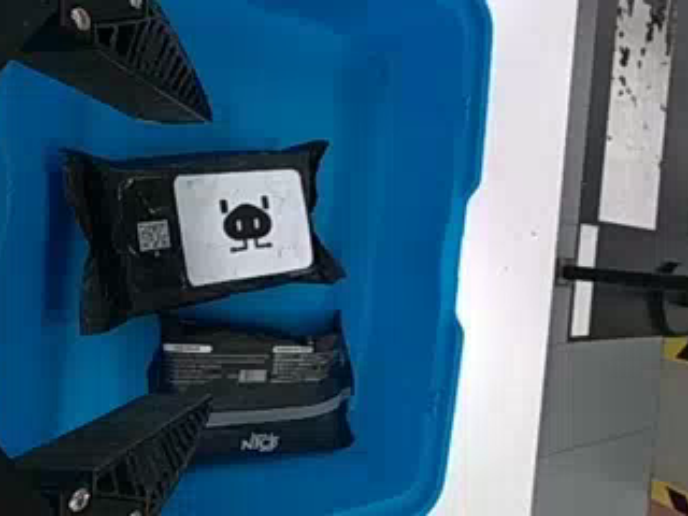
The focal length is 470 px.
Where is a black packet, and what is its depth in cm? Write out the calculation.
Position in the image: (196, 220)
Edge pixels: (89, 241), (309, 217)
Span in the image = sqrt((309 - 89)^2 + (241 - 217)^2) = 221 px
True span ≈ 10.9 cm
Depth = focal length * true span / span in the image = 470 * 10.9 / 221 = 23.2 cm
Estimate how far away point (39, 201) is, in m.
0.225
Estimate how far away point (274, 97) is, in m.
0.285
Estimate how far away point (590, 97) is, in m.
1.655
